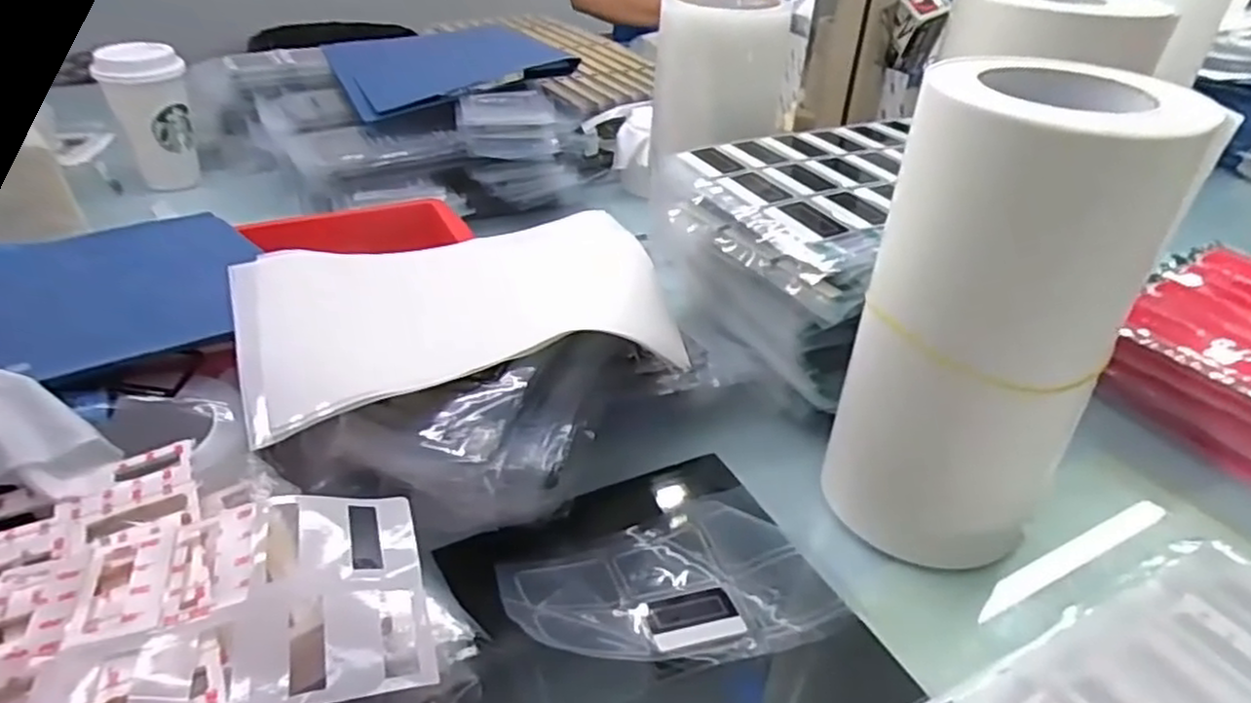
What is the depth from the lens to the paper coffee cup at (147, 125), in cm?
91.1
